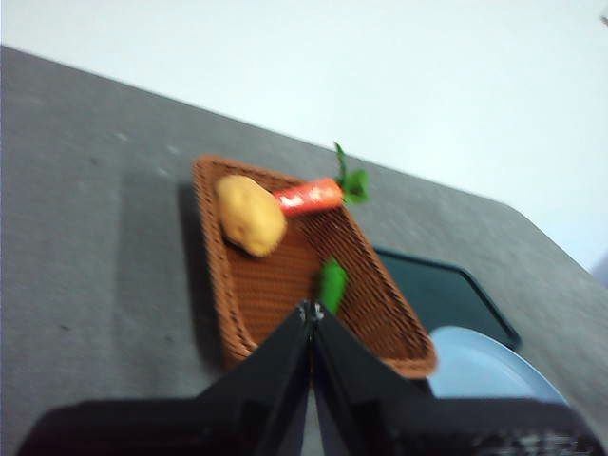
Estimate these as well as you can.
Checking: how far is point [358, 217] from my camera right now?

Depth: 68.8 centimeters.

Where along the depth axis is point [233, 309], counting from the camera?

The camera is 30.1 centimeters from point [233, 309].

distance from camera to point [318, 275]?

Estimated at 48.0 centimeters.

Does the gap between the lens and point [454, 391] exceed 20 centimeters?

yep

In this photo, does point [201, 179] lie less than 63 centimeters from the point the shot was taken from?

yep

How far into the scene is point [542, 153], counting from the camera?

That's 112.6 centimeters.

